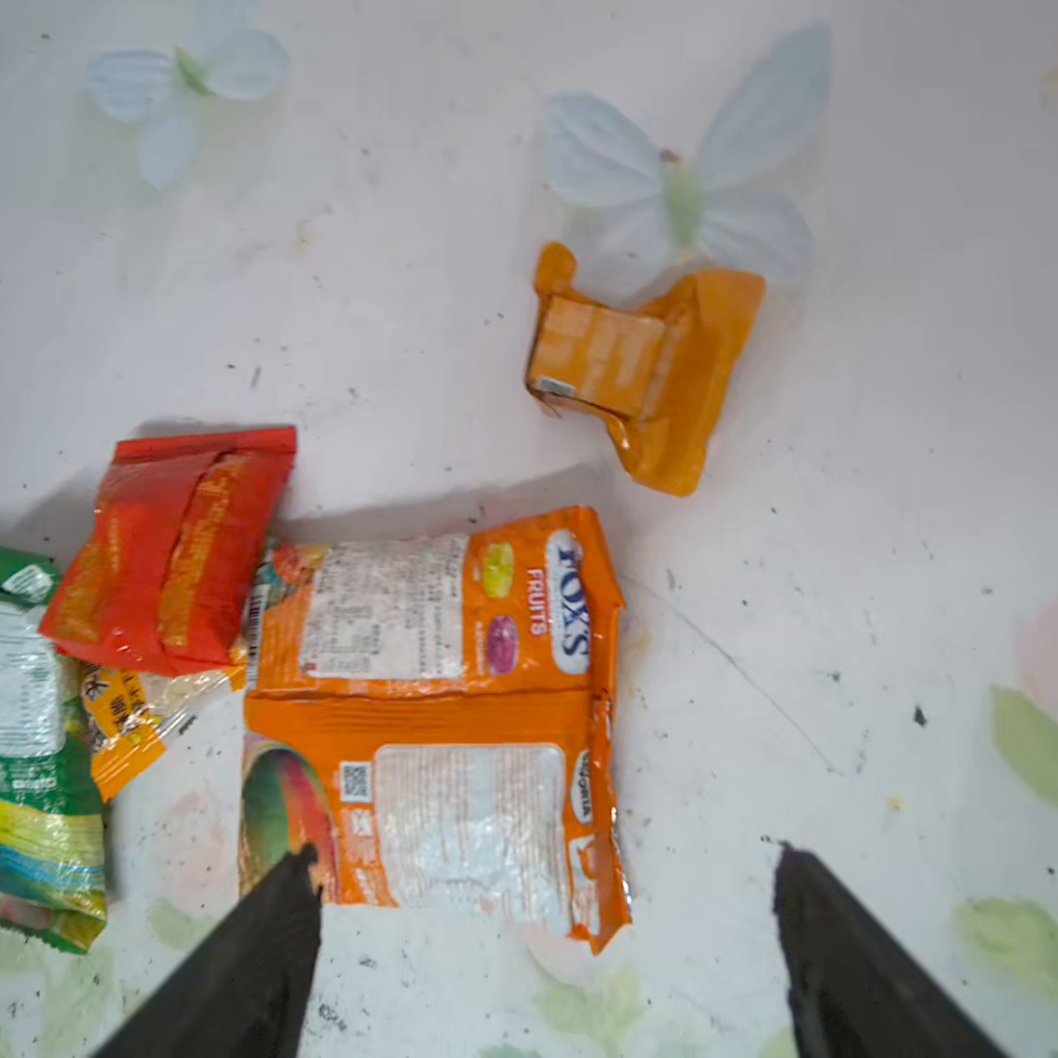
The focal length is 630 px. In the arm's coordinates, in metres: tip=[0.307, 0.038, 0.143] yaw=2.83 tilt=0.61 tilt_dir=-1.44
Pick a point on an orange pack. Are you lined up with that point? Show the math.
Orange pack: at (428, 729)
Spot straight below the gripper: (644, 715)
Offset right in the picture ≈ -0.065 m
Offset up in the picture ≈ -0.001 m
Picture right, in the arm's axes = (cos(yaw), sin(yaw)) = (cos(2.83), sin(2.83)) = (-0.952, 0.307)
Picture up, in the arm's axes = (-sin(yaw), cos(yaw)) = (-0.307, -0.952)
Move = offset right · picture right + offset up · picture up = -0.065 · (-0.952, 0.307) + (-0.001) · (-0.307, -0.952) = (0.062, -0.019) m
New position = tip + move = (0.307, 0.038) + (0.062, -0.019) = (0.369, 0.019) m
Length of the move = √(0.062² + (-0.019)²) = 0.065 m
Lined up (within 0.02 m)? 0.065 ≥ 0.02, so no
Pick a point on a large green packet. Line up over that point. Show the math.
Large green packet: at (0, 807)
Spot straight below the gripper: (644, 715)
Offset right in the picture ≈ -0.260 m
Offset up in the picture ≈ -0.042 m
Picture right, in the arm's axes = (cos(yaw), sin(yaw)) = (cos(2.83), sin(2.83)) = (-0.952, 0.307)
Picture up, in the arm's axes = (-sin(yaw), cos(yaw)) = (-0.307, -0.952)
Move = offset right · picture right + offset up · picture up = -0.260 · (-0.952, 0.307) + (-0.042) · (-0.307, -0.952) = (0.260, -0.040) m
New position = tip + move = (0.307, 0.038) + (0.260, -0.040) = (0.567, -0.002) m
Length of the move = √(0.260² + (-0.040)²) = 0.263 m
Already lined up (within 0.02 m)? 0.263 ≥ 0.02, so no
